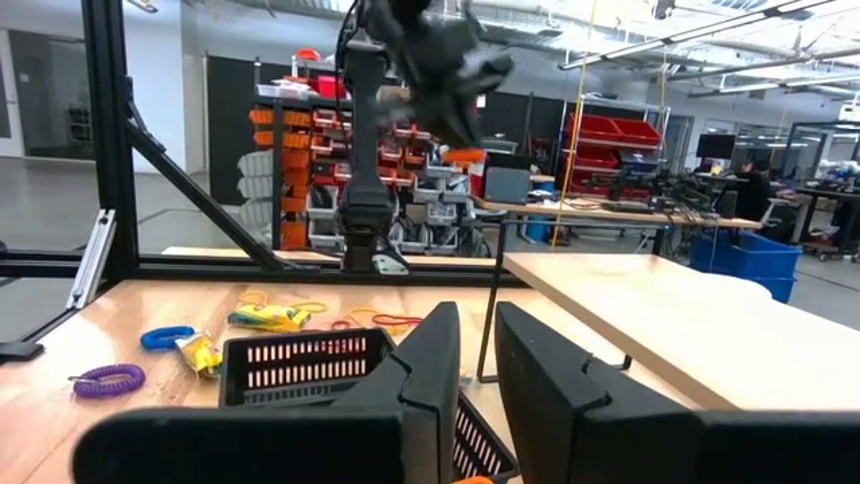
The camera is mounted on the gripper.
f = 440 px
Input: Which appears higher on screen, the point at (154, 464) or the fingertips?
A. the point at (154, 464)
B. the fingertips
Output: B. the fingertips
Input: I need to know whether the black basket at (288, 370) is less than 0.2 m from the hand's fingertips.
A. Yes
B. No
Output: B. No
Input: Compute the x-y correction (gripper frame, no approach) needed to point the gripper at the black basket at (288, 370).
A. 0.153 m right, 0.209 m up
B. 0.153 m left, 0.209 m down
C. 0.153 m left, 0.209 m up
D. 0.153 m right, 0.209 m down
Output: B. 0.153 m left, 0.209 m down
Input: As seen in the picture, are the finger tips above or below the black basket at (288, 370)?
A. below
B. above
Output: B. above
